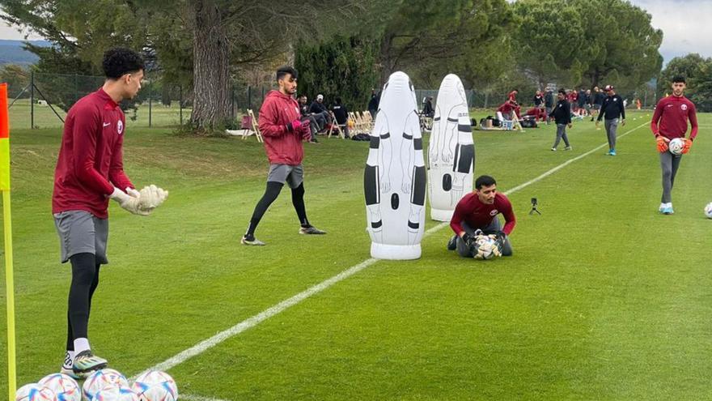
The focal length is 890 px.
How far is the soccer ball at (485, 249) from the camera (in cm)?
1006.2
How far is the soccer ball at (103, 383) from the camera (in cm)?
516.4
